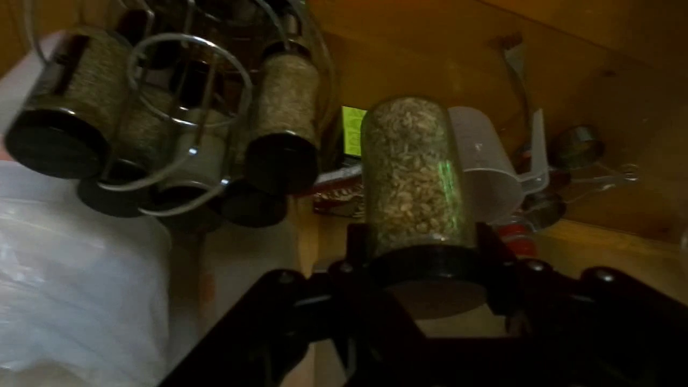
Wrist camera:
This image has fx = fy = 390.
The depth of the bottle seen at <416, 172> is 0.144 metres.
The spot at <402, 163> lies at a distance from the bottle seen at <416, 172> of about 0.007 metres.
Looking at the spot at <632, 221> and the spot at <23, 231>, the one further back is the spot at <632, 221>.
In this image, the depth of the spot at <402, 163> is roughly 0.147 metres.
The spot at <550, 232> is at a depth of 0.702 metres.
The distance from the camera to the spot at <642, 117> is 0.520 metres.
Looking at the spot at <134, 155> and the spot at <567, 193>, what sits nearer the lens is the spot at <134, 155>.
